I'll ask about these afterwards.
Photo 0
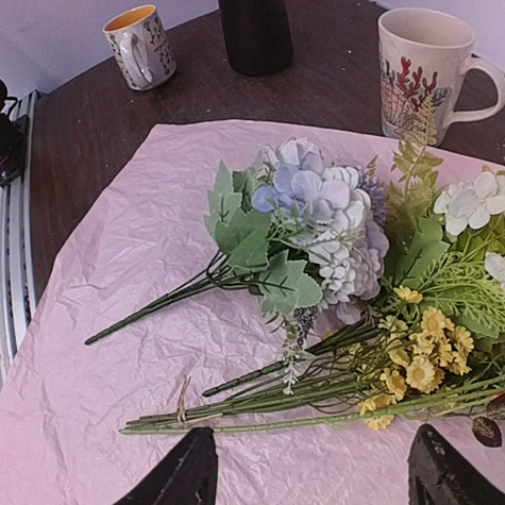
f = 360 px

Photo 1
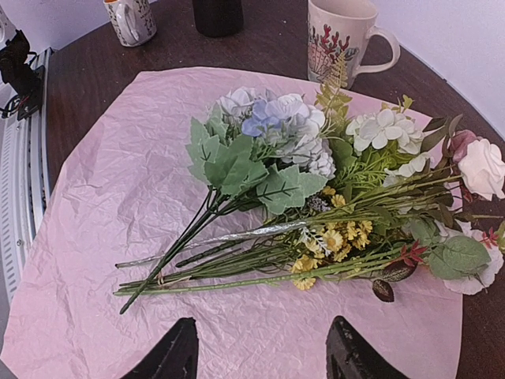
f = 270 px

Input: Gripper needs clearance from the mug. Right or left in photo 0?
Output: left
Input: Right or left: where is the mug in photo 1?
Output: right
